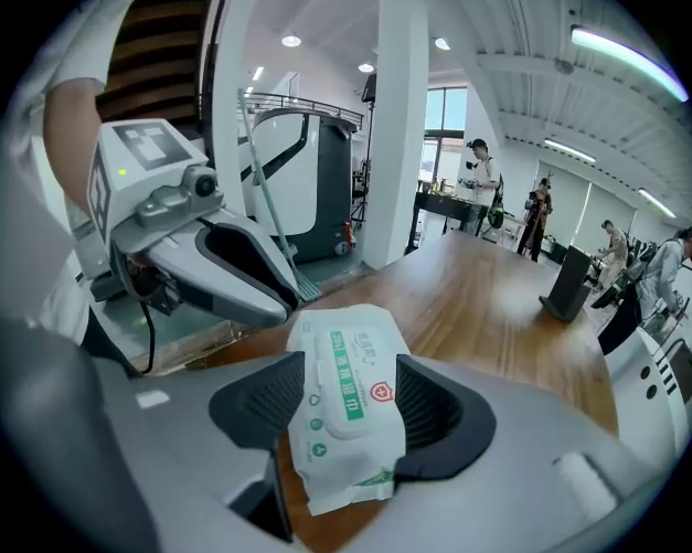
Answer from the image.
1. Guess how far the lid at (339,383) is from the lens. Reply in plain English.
4 inches, roughly.
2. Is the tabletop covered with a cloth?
No, the wooden tabletop is bare.
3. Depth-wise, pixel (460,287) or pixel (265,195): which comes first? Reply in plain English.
Pixel (460,287) is closer to the camera.
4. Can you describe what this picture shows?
A gripper's dark-padded jaws are around a white and green pack of wipes on a wooden table, with a second gripper at the left and several people working in a bright white room behind.
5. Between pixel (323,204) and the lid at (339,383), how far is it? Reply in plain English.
It's about 45 inches.
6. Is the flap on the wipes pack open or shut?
It is shut.
